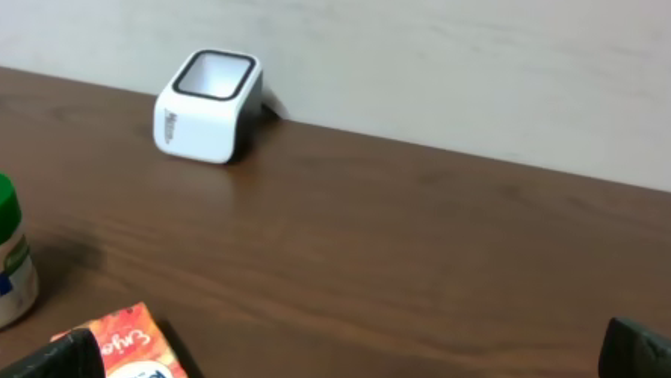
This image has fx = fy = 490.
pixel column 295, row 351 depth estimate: 12.1 in.
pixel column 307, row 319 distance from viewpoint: 13.1 in.
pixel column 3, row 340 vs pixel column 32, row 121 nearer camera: Pixel column 3, row 340.
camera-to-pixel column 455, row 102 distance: 22.9 in.
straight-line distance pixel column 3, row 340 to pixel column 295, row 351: 6.8 in.
